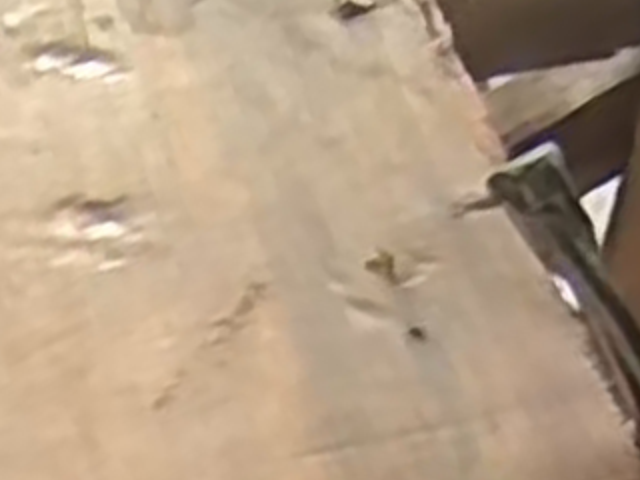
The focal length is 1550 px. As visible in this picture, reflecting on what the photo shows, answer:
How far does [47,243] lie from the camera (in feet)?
1.712

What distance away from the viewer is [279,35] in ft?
1.943

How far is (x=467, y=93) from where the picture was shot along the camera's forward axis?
593 mm

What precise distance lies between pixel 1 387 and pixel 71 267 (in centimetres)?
5.1

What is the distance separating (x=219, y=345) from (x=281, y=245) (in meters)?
0.047

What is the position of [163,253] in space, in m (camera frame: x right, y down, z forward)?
(-0.053, 0.004, 0.526)

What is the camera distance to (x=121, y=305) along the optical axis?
51.1 centimetres

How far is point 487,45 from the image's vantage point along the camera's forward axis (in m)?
0.736

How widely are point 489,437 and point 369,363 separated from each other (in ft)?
0.151

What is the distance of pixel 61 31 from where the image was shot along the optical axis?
1.895 ft

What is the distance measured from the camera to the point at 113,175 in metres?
0.541

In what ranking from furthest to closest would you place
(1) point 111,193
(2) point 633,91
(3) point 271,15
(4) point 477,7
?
(2) point 633,91 > (4) point 477,7 > (3) point 271,15 > (1) point 111,193

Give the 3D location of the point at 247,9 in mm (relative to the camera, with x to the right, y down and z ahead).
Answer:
(-28, -90, 598)

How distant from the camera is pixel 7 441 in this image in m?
0.476

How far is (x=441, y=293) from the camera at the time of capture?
1.748 feet

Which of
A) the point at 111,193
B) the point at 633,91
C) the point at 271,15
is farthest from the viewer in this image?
the point at 633,91

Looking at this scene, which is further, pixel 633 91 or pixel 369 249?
pixel 633 91

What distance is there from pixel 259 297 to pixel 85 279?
0.190ft

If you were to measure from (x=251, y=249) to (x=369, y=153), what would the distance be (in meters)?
0.065

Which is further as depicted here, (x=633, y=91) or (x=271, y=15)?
(x=633, y=91)

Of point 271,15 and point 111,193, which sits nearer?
point 111,193

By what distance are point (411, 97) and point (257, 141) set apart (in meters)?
0.067

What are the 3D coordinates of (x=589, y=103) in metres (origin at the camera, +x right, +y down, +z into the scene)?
(0.143, -0.073, 0.816)
